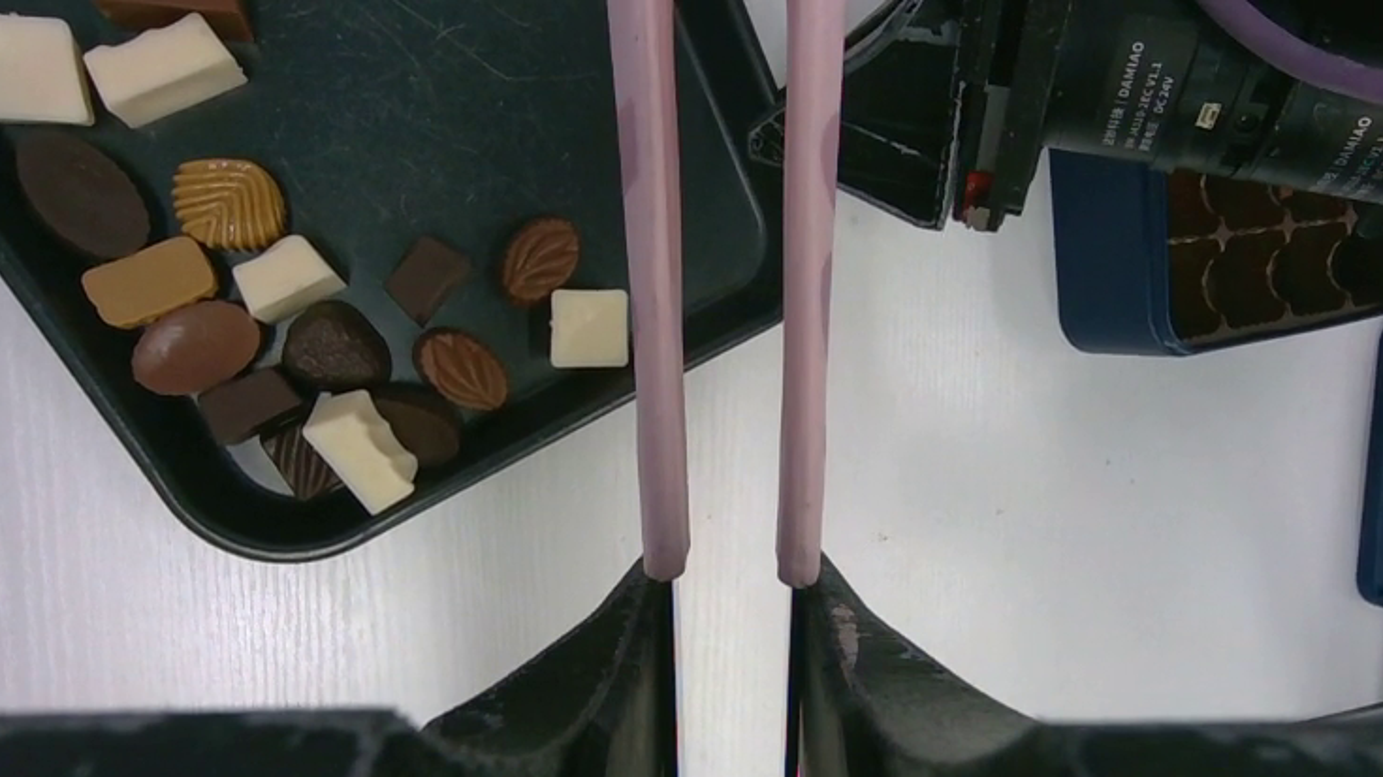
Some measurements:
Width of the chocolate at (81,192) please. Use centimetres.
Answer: 2.6 centimeters
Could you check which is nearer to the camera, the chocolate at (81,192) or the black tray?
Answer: the chocolate
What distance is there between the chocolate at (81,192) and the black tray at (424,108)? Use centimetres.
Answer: 10.1 centimeters
